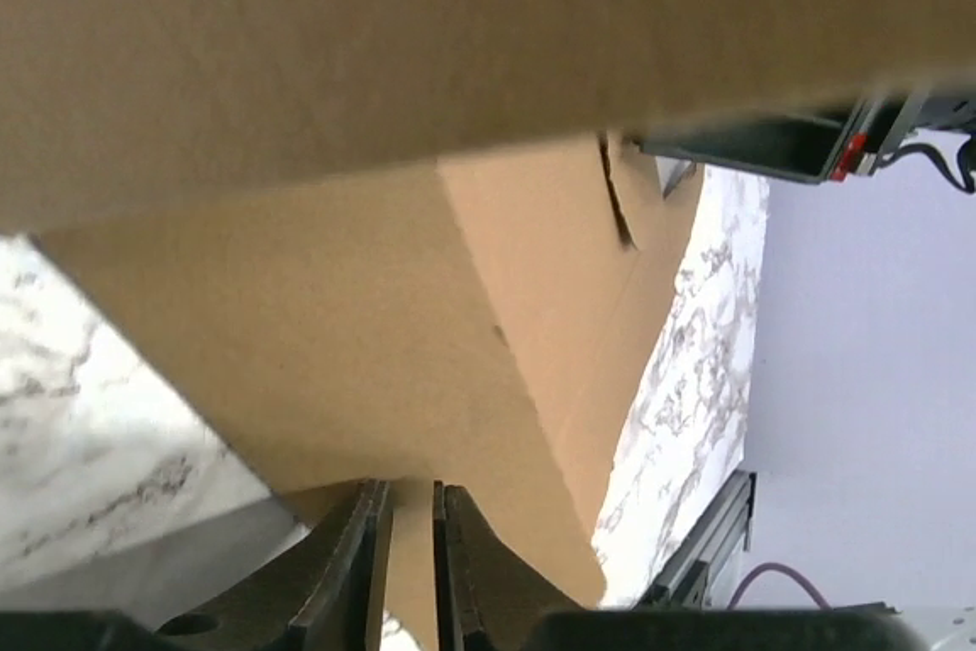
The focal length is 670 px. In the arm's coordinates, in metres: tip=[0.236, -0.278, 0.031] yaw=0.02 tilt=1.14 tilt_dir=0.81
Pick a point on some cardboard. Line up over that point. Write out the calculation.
Cardboard: at (55, 114)
Going straight down, the gripper lands at: (409, 499)
Error right in the image ≈ -0.077 m
Error up in the image ≈ 0.065 m
Image right, in the arm's axes = (cos(yaw), sin(yaw)) = (cos(0.02), sin(0.02)) = (1.000, 0.020)
Image up, in the arm's axes = (-sin(yaw), cos(yaw)) = (-0.020, 1.000)
Move = error right × image right + error up × image up = -0.077 × (1.000, 0.020) + 0.065 × (-0.020, 1.000) = (-0.078, 0.063) m
Goal = tip + move = (0.236, -0.278) + (-0.078, 0.063) = (0.158, -0.215) m
Distance to move = √((-0.078)² + 0.063²) = 0.100 m
Already lined up (within 0.02 m)? 0.100 ≥ 0.02, so no
